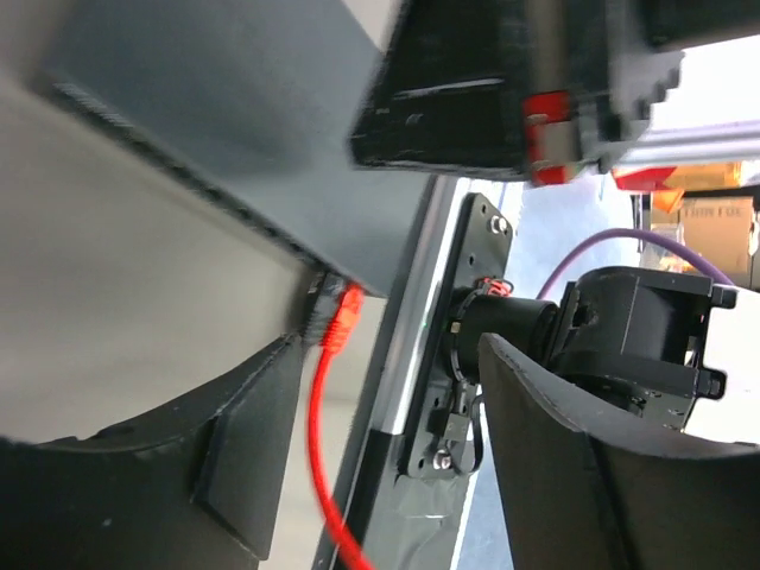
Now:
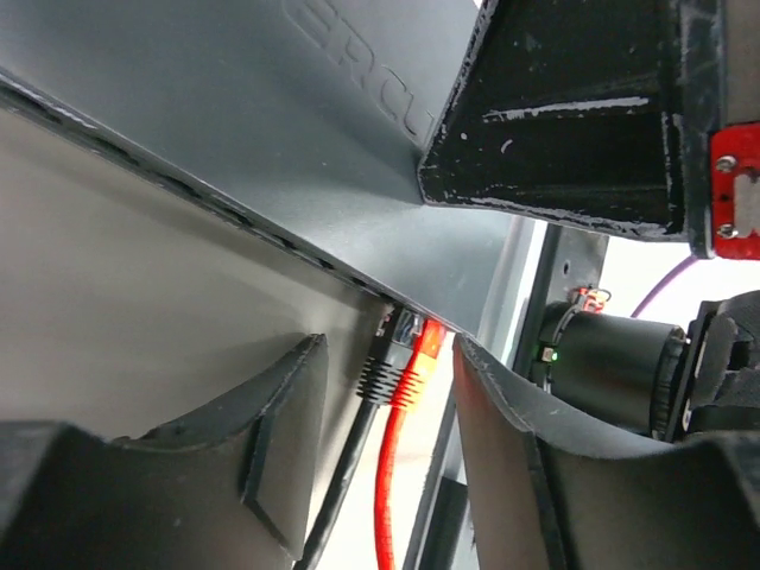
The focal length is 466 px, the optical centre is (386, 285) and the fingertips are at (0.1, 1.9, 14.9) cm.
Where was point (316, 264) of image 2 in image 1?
[264, 231]
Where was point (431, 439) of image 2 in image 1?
[357, 387]
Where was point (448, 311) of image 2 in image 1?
[366, 277]
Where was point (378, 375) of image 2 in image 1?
[309, 321]
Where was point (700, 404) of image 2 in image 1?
[555, 353]
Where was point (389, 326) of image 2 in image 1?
[320, 285]
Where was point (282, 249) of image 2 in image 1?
[237, 217]
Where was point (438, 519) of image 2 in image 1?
[366, 464]
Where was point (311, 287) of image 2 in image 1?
[260, 250]
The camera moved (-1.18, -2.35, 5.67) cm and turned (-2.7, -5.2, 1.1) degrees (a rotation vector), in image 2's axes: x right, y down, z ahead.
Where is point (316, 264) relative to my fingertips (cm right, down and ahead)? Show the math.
Same point in image 1: (264, 231)
Lens distortion: small
With the camera's turn undone = (264, 231) rotated by (2.7, 5.2, -1.1) degrees = (306, 212)
Parallax in y = 212 - 264 = -52 px
Pixels from centre = 212 - 285 = -73 px
Depth = (focal length × move down - pixels from centre × move ahead) / parallax = (466 × (-2.35) - (-73) × 5.67) / (-52) = (-1095.1 - (-413.91)) / (-52) = -681.19 / (-52) = 13.1 cm
Right of the camera = (x - centre x) × depth / focal length = (316 - 386) × 13.1 / 466 = -2.0 cm
Down from the camera = (y - centre y) × depth / focal length = (264 - 285) × 13.1 / 466 = -0.6 cm
From the fingertips = (right, down, depth) - fingertips = (-2.0, -0.6, 13.1) - (0.1, 1.9, 14.9) = (-2.1, -2.5, -1.8) cm
Would the fingertips close on that exact spot? no
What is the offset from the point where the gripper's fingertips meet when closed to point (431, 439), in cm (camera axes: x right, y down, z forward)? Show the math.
Same point in image 1: (357, 387)
Lens distortion: small
With the camera's turn undone = (357, 387) rotated by (2.7, 5.2, -1.1) degrees = (401, 364)
Parallax in y = 364 - 439 = -75 px
Pixels from centre = 364 - 285 = 79 px
Depth = (focal length × move down - pixels from centre × move ahead) / parallax = (466 × (-2.35) - 79 × 5.67) / (-75) = (-1095.1 - 447.93) / (-75) = -1543.03 / (-75) = 20.6 cm
Right of the camera = (x - centre x) × depth / focal length = (431 - 386) × 20.6 / 466 = 2.0 cm
Down from the camera = (y - centre y) × depth / focal length = (439 - 285) × 20.6 / 466 = 6.8 cm
From the fingertips = (right, down, depth) - fingertips = (2.0, 6.8, 20.6) - (0.1, 1.9, 14.9) = (1.9, 4.9, 5.7) cm
Would the fingertips close on that exact spot? no
